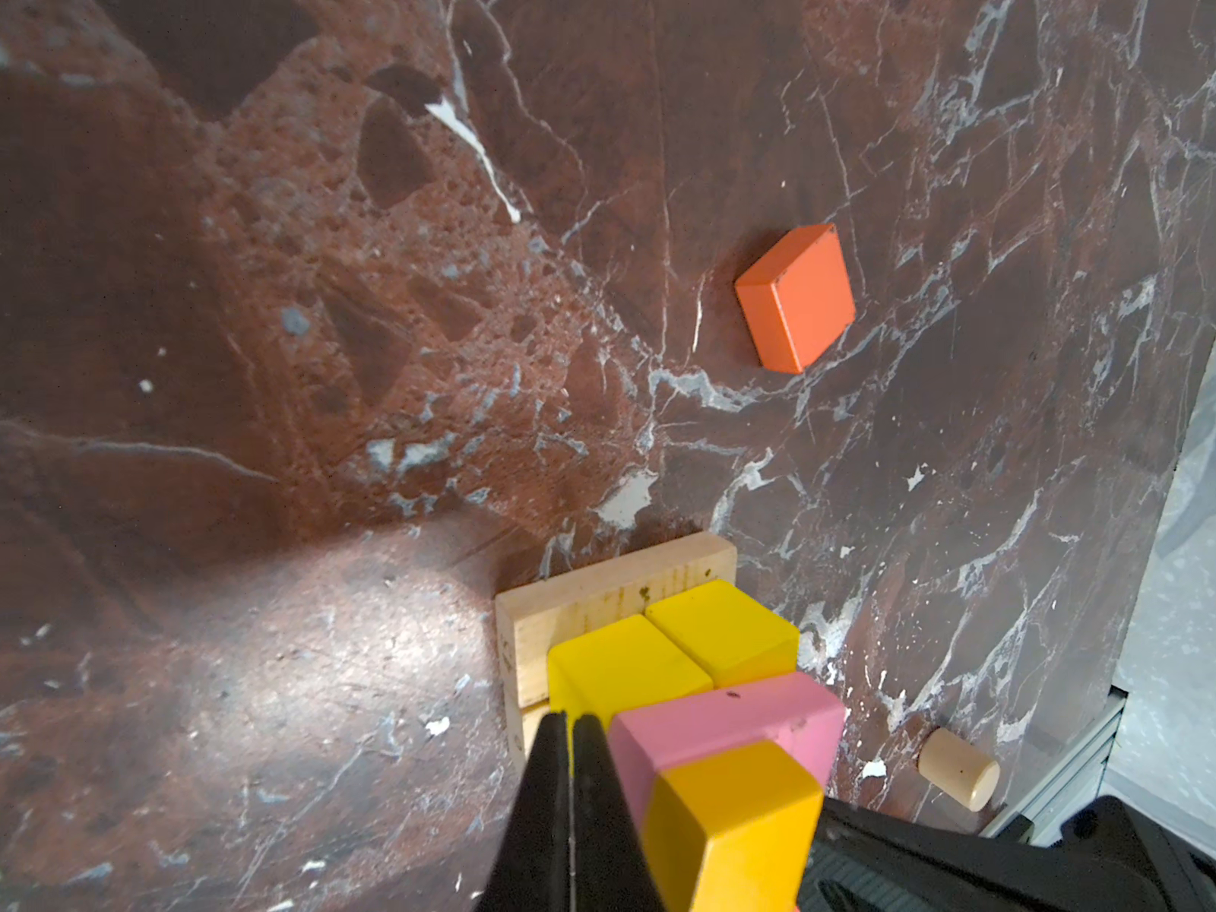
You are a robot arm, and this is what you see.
Prompt: If the tan cylinder at (954, 764) and the orange-red cube at (796, 299) were slid sideways until both sat on one line of sight from the camera, which would be hidden behind the other, the tan cylinder at (954, 764) or the orange-red cube at (796, 299)?
[a] the tan cylinder
[b] the orange-red cube
Response: [a]

Prompt: If the image is revealed gradually from the bottom up, which of the tan cylinder at (954, 764) or the orange-red cube at (796, 299) appears first?
[a] the tan cylinder
[b] the orange-red cube
Response: [a]

